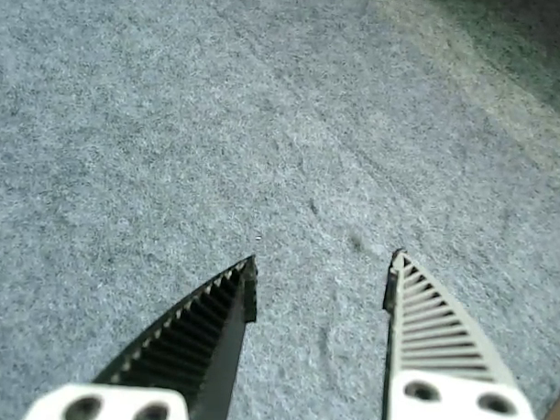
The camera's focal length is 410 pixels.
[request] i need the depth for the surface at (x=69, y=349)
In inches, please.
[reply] 6.8 inches
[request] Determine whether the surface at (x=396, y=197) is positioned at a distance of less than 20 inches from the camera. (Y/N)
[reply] Y
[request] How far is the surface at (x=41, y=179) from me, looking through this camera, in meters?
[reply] 0.200 meters
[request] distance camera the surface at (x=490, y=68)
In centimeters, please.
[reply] 28.2 centimeters
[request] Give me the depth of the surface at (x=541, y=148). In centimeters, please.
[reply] 26.1 centimeters
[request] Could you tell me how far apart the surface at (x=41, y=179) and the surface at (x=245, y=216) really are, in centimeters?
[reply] 9.9 centimeters
